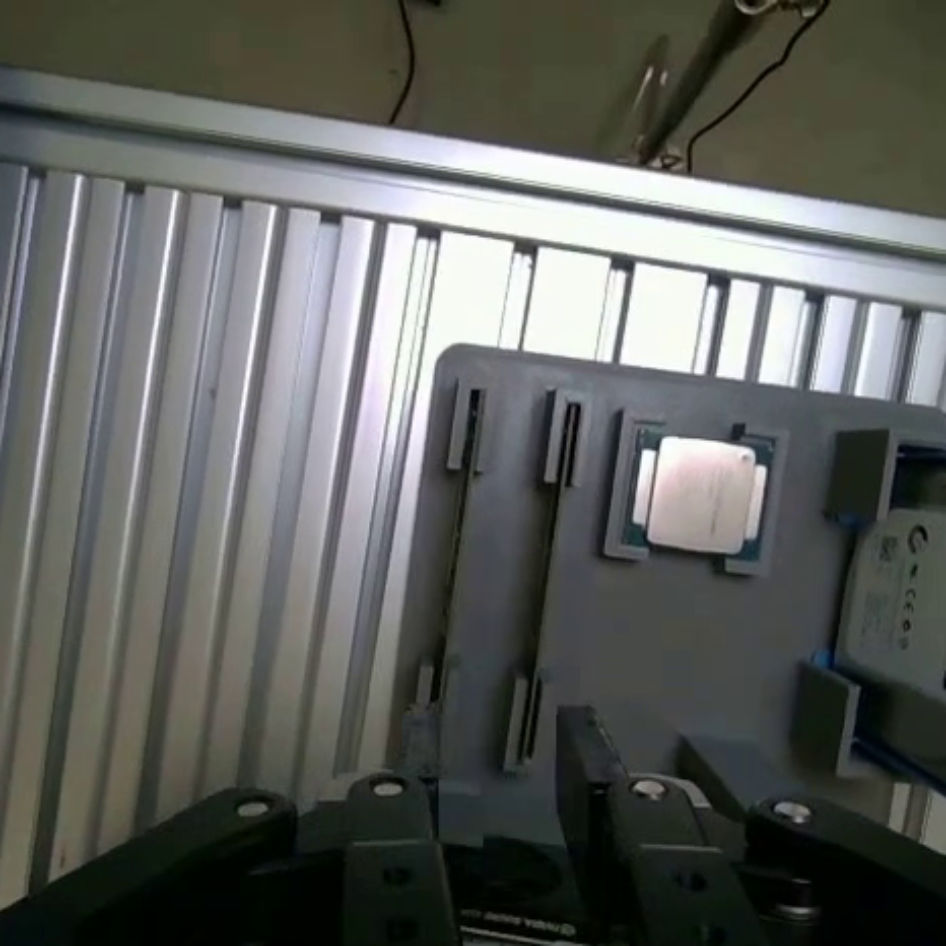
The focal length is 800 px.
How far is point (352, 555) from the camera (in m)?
0.325
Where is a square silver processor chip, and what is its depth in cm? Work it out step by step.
Pixel: (703, 488)
Edges: (696, 439), (696, 551)
Size in pixels = 551 − 439 = 112 px
True size ≈ 4.3 cm
Depth = focal length × true size / size in pixels = 800 × 4.3 / 112 = 30.7 cm
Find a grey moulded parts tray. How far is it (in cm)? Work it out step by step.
Pixel: (536, 614)
Edges: (409, 583), (832, 638)
Size in pixels = √((832 − 409)² + (638 − 583)²) = 427 px
True size ≈ 17.2 cm
Depth = focal length × true size / size in pixels = 800 × 17.2 / 427 = 32.2 cm
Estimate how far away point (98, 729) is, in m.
0.326
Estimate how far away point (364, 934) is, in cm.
7.3
